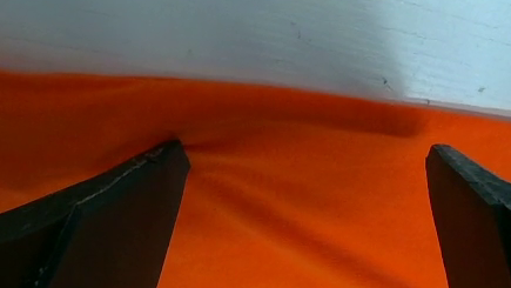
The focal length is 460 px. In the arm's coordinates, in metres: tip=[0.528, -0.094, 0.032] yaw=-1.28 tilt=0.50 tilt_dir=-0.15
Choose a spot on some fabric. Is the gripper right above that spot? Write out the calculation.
Fabric: at (303, 273)
Going straight down, the gripper lands at: (298, 139)
Gap right in the picture ≈ 0.001 m
Gap up in the picture ≈ -0.066 m
Picture right, in the arm's axes = (cos(yaw), sin(yaw)) = (cos(-1.28), sin(-1.28)) = (0.287, -0.958)
Picture up, in the arm's axes = (-sin(yaw), cos(yaw)) = (0.958, 0.287)
Move = gap right * picture right + gap up * picture up = 0.001 * (0.287, -0.958) + (-0.066) * (0.958, 0.287) = (-0.063, -0.020) m
Goal = tip + move = (0.528, -0.094) + (-0.063, -0.020) = (0.465, -0.114) m
Distance to move = sqrt((-0.063)^2 + (-0.020)^2) = 0.066 m
Lined up (within 0.02 m)? 0.066 >= 0.02, so no
